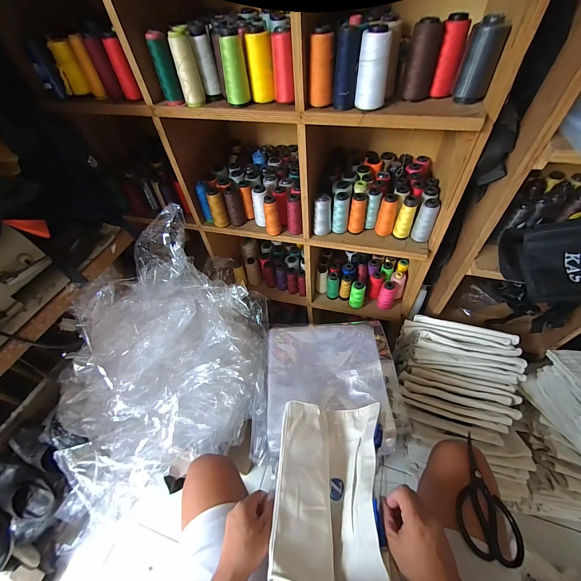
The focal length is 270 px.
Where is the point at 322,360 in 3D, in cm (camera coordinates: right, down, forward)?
(8.7, 18.2, 72.1)

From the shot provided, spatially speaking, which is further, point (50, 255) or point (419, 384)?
point (419, 384)

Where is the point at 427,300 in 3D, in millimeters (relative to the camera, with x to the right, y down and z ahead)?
(473, 34, 935)

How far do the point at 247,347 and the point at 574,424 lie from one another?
0.859m

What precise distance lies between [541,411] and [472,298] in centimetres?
39.3

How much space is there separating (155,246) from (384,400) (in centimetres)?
70.3

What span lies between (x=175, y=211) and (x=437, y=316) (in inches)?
33.62

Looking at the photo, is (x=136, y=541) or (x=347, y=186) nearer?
(x=347, y=186)

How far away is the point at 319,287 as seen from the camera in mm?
1014

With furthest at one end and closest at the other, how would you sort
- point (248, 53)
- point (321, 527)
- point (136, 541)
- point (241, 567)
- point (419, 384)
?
point (136, 541), point (419, 384), point (248, 53), point (321, 527), point (241, 567)

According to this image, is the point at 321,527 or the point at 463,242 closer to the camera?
the point at 321,527

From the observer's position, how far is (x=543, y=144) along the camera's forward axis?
1.569 feet

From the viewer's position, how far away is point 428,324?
83.6cm

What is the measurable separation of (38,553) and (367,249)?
138.7 cm

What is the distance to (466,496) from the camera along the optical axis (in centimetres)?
47.1

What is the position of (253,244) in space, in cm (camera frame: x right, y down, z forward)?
(-14.7, -18.7, 110.1)

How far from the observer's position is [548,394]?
75.8 centimetres

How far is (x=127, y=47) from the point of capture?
0.530 meters

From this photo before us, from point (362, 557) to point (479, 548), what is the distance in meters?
0.189

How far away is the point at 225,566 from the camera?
38.9 centimetres

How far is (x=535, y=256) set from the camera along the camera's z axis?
2.099 feet

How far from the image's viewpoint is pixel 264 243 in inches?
42.17

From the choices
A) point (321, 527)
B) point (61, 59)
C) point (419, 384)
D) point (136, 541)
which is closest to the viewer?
point (321, 527)
